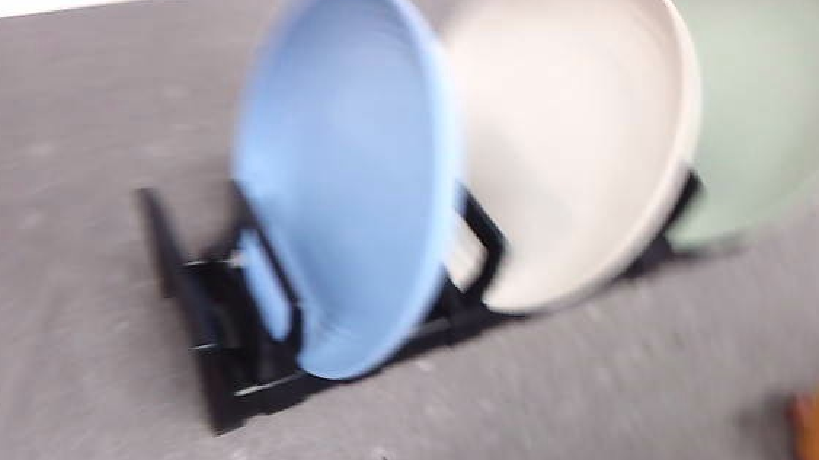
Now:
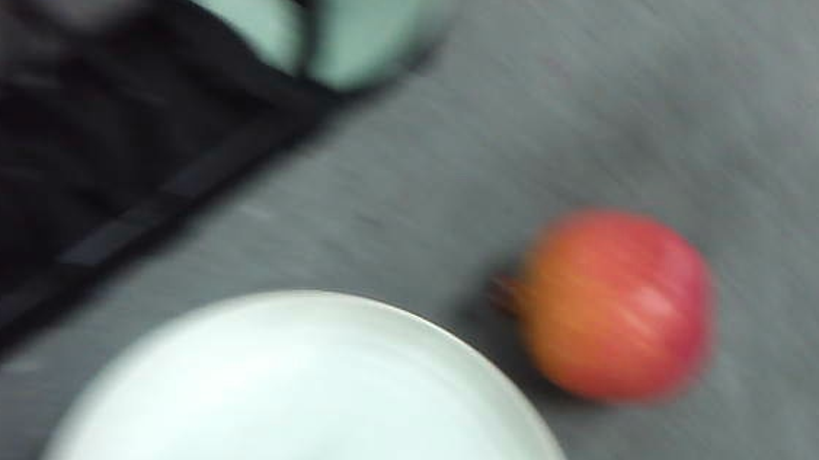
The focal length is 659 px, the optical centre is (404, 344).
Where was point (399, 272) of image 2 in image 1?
[696, 379]
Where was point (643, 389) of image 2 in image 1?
out of view
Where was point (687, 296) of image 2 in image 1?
out of view
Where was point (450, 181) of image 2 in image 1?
[741, 326]
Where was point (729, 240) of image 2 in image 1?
out of view
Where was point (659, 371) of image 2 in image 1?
out of view
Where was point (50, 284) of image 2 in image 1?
[464, 320]
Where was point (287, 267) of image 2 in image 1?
[611, 353]
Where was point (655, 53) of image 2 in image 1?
out of view
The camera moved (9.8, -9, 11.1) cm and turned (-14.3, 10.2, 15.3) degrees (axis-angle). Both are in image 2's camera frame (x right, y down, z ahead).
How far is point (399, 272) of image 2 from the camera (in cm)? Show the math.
In image 1: (696, 379)
Lens distortion: small
With the camera's turn undone = (696, 379) rotated by (14.3, -10.2, -15.3) degrees = (549, 156)
Parallax in x = 549 - 399 = 150 px
Pixels from centre = 549 - 404 = 145 px
Depth = (focal length × move right - pixels from centre × move ahead) / parallax = (659 × 9.8 - 145 × 11.1) / 150 = (6458.2 - 1609.5) / 150 = 4848.7 / 150 = 32.3 cm
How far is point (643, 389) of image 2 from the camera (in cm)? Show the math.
In image 1: out of view, so can't triangulate
Depth by eye ≈ 26.7 cm
